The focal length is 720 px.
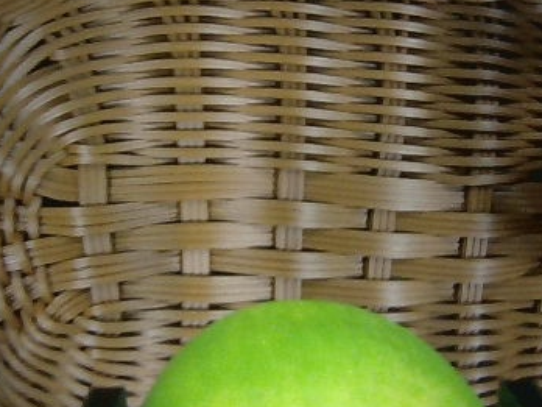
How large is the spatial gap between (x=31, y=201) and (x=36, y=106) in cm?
3.0

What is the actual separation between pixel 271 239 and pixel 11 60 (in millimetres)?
100

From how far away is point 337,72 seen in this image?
24.0cm

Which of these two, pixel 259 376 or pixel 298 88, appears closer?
pixel 259 376

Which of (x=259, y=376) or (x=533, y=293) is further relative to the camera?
(x=533, y=293)

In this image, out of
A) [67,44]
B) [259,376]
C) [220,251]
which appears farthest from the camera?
[220,251]

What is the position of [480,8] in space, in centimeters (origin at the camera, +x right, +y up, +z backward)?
(7.2, 6.7, -24.8)

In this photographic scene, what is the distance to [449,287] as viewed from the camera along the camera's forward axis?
0.257 m

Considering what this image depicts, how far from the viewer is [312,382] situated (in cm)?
12.8

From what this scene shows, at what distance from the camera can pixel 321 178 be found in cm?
24.2

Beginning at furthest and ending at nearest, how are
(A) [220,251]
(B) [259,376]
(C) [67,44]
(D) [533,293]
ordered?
(D) [533,293], (A) [220,251], (C) [67,44], (B) [259,376]

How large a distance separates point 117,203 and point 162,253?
0.022 meters

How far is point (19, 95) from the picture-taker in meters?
0.219

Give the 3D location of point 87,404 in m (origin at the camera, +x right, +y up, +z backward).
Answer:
(-0.036, -0.039, -0.144)

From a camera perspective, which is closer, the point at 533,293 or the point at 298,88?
the point at 298,88

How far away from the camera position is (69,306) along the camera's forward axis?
231mm

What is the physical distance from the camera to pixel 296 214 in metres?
0.241

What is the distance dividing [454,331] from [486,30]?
0.106 metres

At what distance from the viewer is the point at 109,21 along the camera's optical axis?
8.77 inches

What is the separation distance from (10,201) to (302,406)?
0.134m

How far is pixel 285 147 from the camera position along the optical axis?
236mm

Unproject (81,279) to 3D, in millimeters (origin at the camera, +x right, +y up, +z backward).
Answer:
(-60, -24, -230)

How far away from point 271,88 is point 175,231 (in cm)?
5.6
